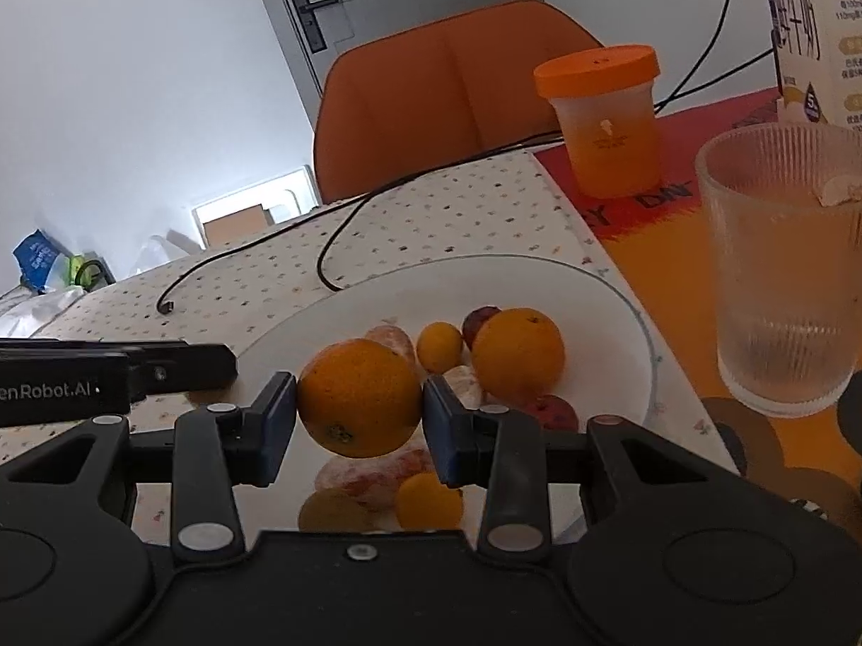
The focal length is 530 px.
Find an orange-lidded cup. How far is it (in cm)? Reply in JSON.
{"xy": [600, 93], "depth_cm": 34.0}
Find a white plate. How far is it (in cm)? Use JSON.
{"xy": [608, 377], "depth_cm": 18.7}
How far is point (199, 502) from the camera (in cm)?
6.4
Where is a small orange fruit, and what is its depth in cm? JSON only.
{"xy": [356, 393], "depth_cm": 12.6}
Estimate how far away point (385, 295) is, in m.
0.30
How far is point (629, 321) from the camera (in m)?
0.19
